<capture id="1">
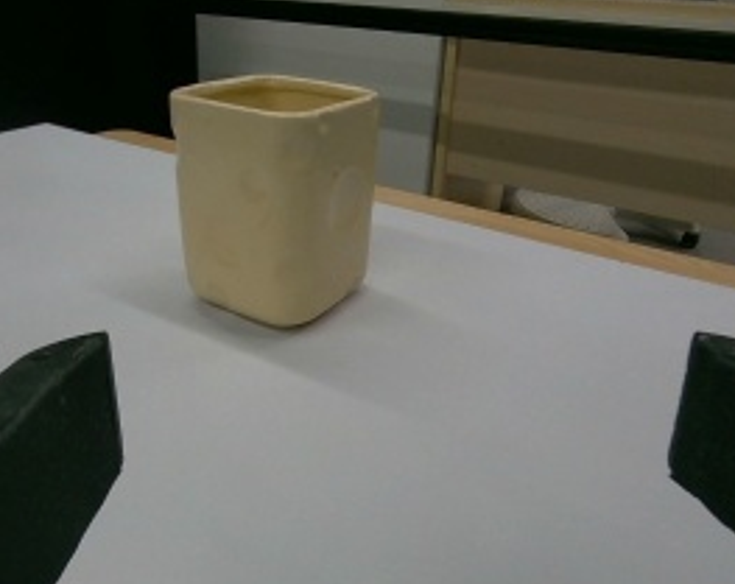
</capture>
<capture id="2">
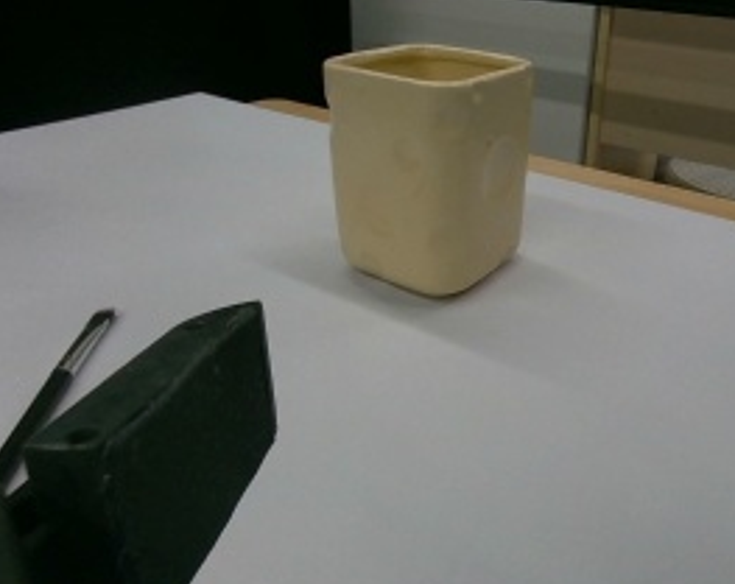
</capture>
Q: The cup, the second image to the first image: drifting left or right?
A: left
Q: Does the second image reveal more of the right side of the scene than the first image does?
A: no
